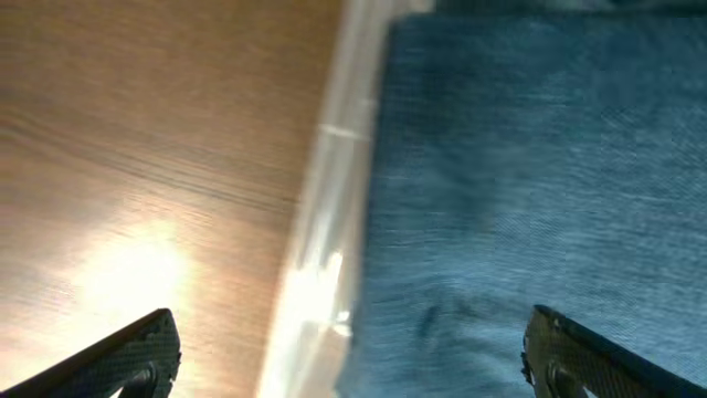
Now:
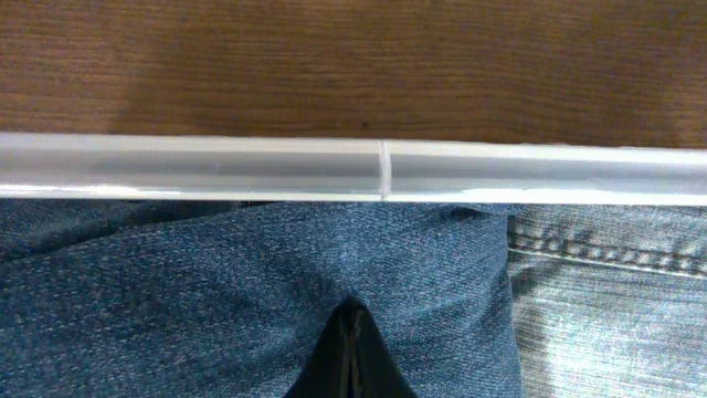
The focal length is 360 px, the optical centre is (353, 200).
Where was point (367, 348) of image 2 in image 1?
on the gripper
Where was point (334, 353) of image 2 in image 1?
on the gripper
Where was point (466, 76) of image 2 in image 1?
out of view
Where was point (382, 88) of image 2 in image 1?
out of view
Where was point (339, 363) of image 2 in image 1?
on the gripper
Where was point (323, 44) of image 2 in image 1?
out of view
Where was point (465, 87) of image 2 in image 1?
out of view
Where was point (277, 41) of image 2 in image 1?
out of view
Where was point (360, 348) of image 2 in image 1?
on the gripper
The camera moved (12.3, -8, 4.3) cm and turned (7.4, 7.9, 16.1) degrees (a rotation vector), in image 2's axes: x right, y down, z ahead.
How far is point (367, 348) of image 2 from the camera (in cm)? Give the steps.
Match in image 1: it moves with the camera, so can't triangulate
Depth ≈ 7.0 cm
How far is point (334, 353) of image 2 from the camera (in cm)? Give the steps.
Match in image 1: it moves with the camera, so can't triangulate
Depth ≈ 7.0 cm
